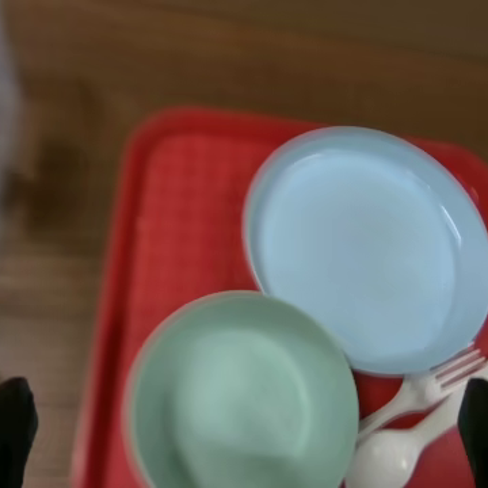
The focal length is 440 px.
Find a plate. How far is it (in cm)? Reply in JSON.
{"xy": [369, 248], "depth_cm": 32.4}
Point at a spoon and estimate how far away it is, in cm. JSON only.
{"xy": [391, 448], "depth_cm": 26.5}
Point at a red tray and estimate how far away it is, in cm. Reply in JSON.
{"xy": [198, 149], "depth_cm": 33.3}
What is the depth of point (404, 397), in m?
0.281
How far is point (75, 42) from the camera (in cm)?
35.5
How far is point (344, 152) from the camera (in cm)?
34.6
